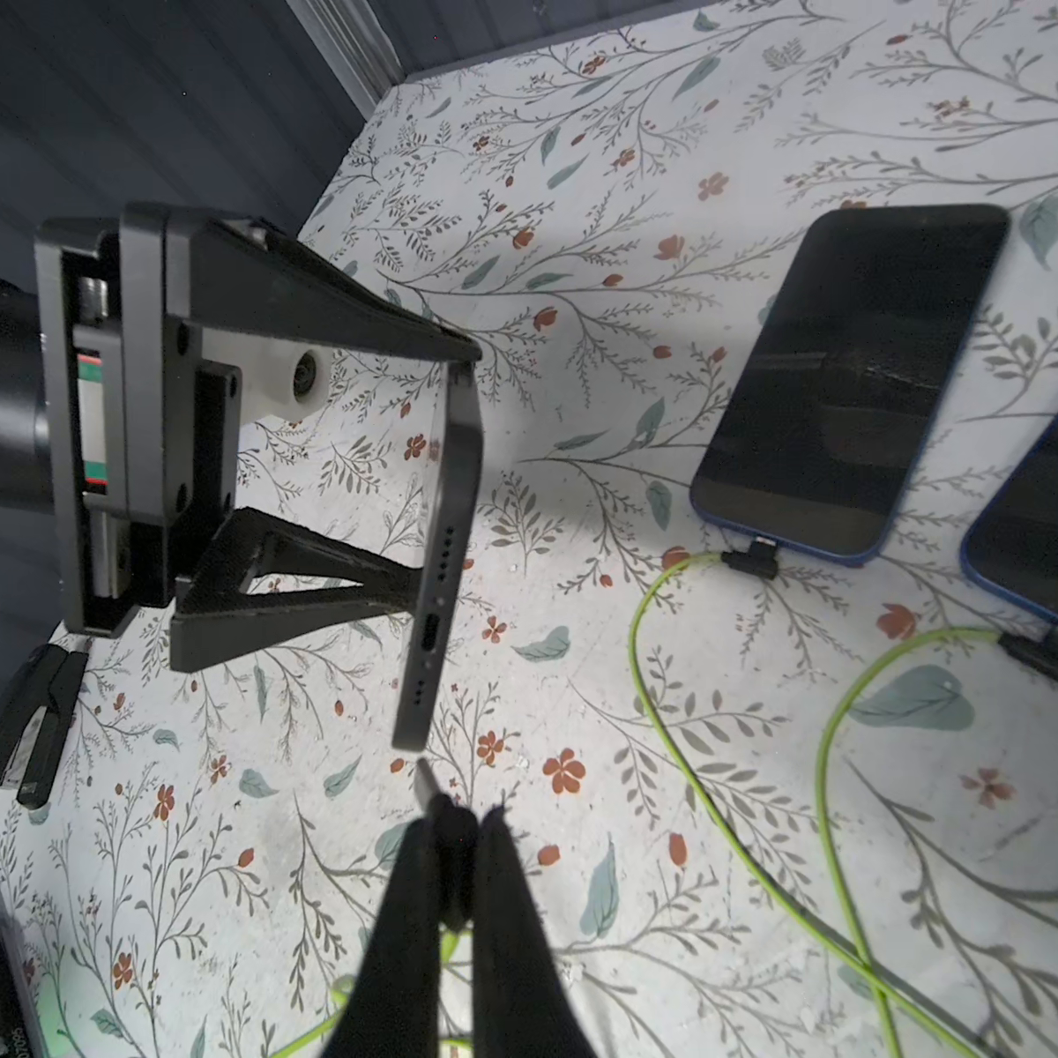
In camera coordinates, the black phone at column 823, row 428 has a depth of 23.3 cm.
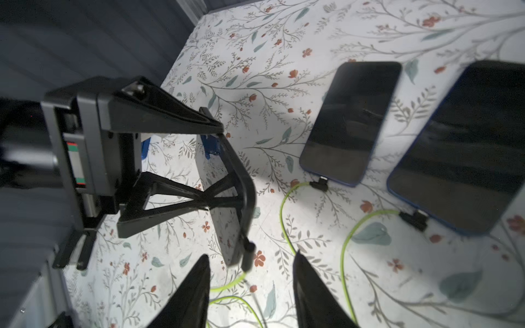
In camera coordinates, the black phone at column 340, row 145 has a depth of 21.4 cm.
